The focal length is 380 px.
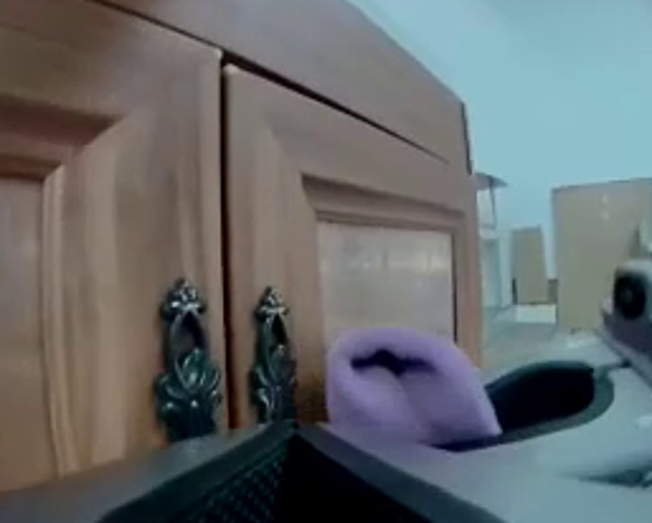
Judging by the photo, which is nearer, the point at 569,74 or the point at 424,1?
the point at 569,74

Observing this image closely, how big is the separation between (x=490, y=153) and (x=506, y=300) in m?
1.065

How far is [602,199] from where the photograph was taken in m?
2.159

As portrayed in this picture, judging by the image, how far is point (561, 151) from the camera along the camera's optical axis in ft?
7.664

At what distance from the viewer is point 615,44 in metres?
2.027

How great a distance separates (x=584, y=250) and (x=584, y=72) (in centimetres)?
120.2

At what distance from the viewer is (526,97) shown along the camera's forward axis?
244.9 centimetres

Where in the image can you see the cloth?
(409, 384)

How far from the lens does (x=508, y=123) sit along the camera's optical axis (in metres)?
2.544

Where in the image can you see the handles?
(183, 359)

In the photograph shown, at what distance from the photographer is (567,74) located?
2.259 metres

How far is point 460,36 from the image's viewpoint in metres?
2.703

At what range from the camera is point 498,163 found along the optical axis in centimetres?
261.4

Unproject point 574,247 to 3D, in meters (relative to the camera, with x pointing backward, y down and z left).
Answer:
(-2.290, -0.074, -1.622)

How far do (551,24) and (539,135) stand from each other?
0.842 meters

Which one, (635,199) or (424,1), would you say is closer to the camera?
(635,199)

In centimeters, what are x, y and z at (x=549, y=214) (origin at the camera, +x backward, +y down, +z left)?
(-241.0, -30.2, -151.5)

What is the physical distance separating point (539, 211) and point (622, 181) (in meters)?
0.578

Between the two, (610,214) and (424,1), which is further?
(424,1)
